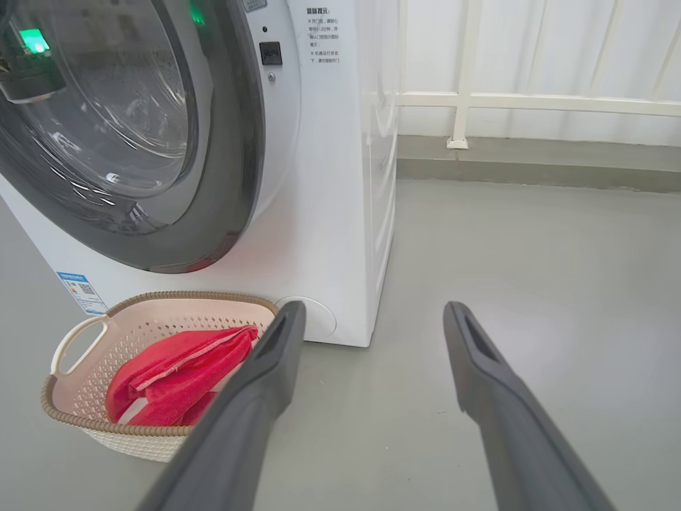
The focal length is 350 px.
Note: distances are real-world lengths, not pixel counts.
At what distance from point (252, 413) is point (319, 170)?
1.287 feet

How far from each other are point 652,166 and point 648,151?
0.152 m

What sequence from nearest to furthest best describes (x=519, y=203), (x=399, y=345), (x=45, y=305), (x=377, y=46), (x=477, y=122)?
1. (x=377, y=46)
2. (x=399, y=345)
3. (x=45, y=305)
4. (x=519, y=203)
5. (x=477, y=122)

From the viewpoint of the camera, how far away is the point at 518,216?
1015 millimetres

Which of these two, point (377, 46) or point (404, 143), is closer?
point (377, 46)

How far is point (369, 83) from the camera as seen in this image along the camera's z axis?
43.1cm

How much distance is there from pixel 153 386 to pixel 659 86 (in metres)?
1.532

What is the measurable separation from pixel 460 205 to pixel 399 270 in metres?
0.393

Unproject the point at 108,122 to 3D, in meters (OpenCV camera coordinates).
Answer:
(-0.327, -0.186, 0.520)

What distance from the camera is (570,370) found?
576 mm

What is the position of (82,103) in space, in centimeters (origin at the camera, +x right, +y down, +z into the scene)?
(-35.7, -20.9, 51.2)

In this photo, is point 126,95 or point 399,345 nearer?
point 126,95

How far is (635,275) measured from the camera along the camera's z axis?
76.3 cm

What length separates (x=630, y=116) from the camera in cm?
123.2

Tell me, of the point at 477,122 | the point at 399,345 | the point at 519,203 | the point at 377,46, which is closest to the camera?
the point at 377,46

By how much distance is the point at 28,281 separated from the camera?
0.923 meters

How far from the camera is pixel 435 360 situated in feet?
2.026

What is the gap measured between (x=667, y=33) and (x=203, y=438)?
1582mm

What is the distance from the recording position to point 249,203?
420mm

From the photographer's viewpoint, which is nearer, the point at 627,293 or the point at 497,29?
the point at 627,293

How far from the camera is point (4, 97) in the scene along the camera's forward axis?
476 millimetres

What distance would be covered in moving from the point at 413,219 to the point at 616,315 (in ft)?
1.827

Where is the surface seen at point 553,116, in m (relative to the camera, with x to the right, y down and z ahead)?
(0.792, -0.521, 1.288)
